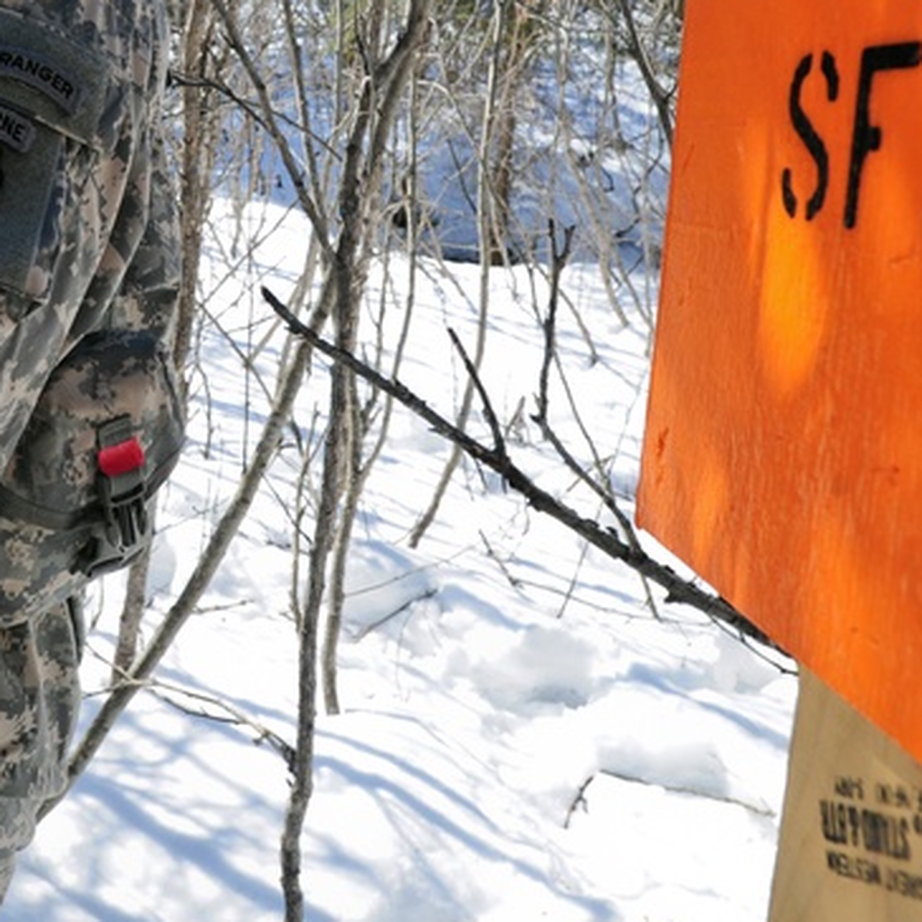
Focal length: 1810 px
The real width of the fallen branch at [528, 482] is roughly 14 millimetres.
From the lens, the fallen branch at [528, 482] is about 1167 millimetres away.
